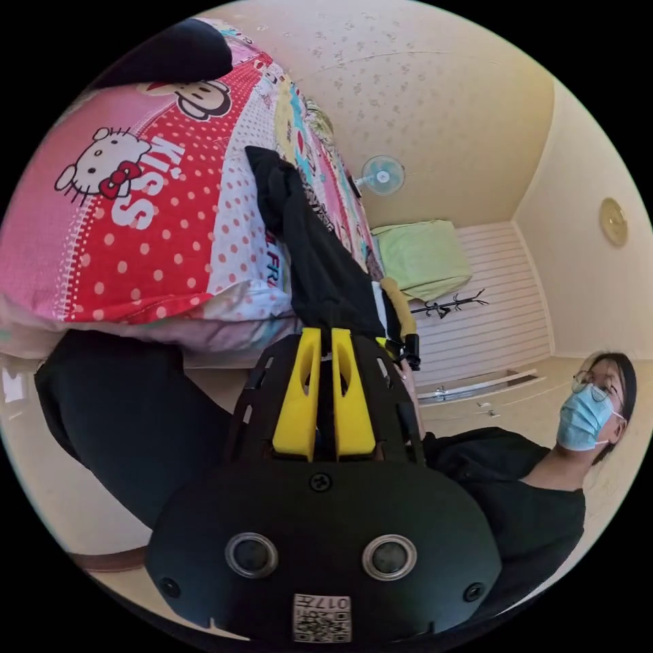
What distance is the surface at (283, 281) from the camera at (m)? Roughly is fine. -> Approximately 0.25 metres.
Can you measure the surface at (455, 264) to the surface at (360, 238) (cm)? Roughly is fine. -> Best guess: 186 centimetres.
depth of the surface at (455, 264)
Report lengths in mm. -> I'd estimate 2092 millimetres.
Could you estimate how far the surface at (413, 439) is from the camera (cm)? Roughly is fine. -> It's about 6 centimetres away.
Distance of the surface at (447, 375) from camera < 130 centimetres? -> No
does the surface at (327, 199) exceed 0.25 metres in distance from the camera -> Yes
